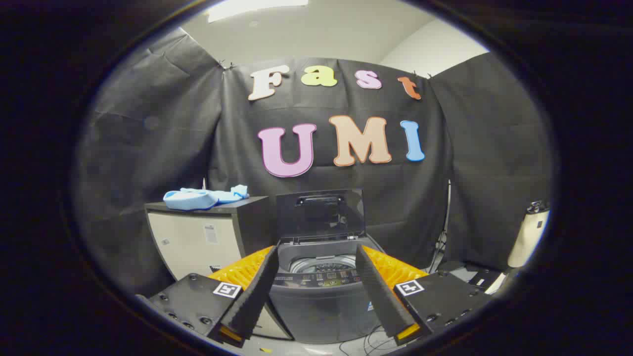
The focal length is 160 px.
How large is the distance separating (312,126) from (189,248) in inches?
30.58

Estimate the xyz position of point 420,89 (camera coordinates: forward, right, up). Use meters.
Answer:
(0.847, 0.779, 0.844)

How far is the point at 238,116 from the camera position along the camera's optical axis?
74.7 centimetres

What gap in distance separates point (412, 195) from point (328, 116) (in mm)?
684

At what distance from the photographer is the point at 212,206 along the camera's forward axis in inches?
12.02

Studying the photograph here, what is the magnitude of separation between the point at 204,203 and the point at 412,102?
1.252 meters

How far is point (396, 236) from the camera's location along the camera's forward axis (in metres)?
0.807

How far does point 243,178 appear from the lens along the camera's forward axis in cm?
75.8

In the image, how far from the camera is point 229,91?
0.725 meters

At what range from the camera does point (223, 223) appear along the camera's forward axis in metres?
0.292

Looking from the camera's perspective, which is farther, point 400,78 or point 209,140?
point 400,78

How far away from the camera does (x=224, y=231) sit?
293 millimetres

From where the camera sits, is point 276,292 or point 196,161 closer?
point 276,292

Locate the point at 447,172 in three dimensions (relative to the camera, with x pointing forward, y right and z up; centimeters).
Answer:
(84.3, 86.9, 9.3)

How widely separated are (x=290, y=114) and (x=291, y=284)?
0.835 metres

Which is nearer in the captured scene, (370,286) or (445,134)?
(370,286)

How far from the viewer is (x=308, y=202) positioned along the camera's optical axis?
0.591 m

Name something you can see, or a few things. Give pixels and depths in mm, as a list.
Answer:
- cabinet (198,240): 288 mm
- washing machine (321,296): 296 mm
